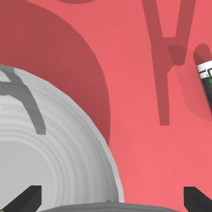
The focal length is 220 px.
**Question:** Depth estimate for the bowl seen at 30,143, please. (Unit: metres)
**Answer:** 0.178 metres

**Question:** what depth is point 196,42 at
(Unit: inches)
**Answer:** 7.1 inches

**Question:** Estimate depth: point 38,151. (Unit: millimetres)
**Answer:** 178 millimetres

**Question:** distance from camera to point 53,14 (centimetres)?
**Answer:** 18.3 centimetres

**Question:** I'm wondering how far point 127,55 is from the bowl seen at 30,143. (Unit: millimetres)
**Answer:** 107 millimetres

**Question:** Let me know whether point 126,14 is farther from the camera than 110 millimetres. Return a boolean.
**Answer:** True

